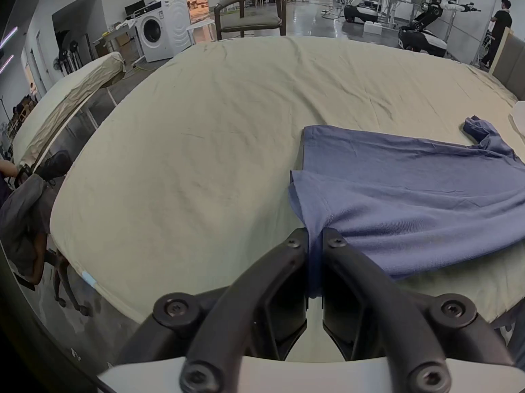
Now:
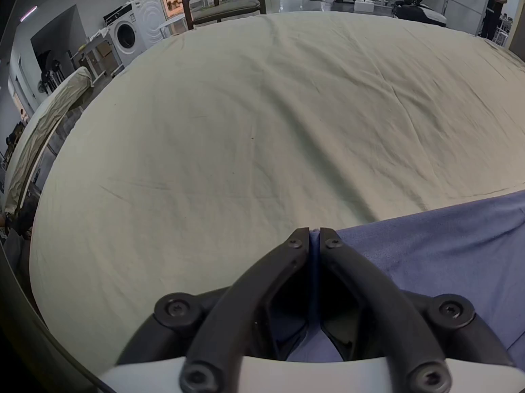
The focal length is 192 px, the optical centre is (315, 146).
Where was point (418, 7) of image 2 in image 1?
[421, 33]
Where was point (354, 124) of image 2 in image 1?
[345, 114]
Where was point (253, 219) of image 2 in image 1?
[293, 148]
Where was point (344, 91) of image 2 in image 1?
[342, 98]
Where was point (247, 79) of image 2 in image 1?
[285, 85]
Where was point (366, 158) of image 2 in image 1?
[349, 129]
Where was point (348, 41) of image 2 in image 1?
[350, 66]
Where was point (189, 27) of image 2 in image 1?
[218, 36]
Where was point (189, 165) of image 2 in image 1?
[255, 125]
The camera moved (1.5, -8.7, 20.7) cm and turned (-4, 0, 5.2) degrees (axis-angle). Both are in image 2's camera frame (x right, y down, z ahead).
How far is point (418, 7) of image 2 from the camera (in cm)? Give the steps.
Match in image 1: (421, 33)
Lens distortion: too large to triangulate
Depth ≈ 175.8 cm
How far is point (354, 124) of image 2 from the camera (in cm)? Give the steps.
Match in image 1: (345, 114)
Lens distortion: small
With the camera's turn undone = (345, 114) rotated by (4, 0, -5.2) degrees = (342, 97)
Parallax in y = 97 - 124 = -27 px
Pixels from centre = 97 - 146 = -49 px
Depth = (focal length × move down - pixels from centre × move ahead) / parallax = (192 × (-8.7) - (-49) × 20.7) / (-27) = (-1670.4 - (-1014.3)) / (-27) = -656.1 / (-27) = 24.3 cm
